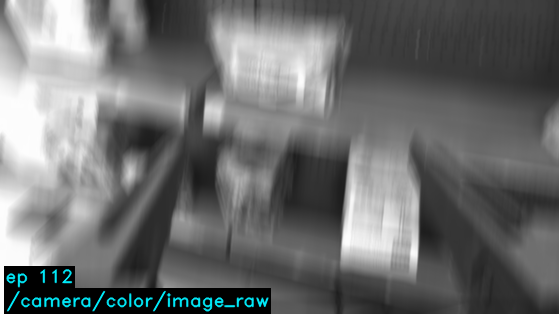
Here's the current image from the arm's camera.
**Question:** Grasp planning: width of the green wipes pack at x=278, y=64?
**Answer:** Around 0.11 m.

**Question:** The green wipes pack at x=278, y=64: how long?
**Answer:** Around 0.19 m.

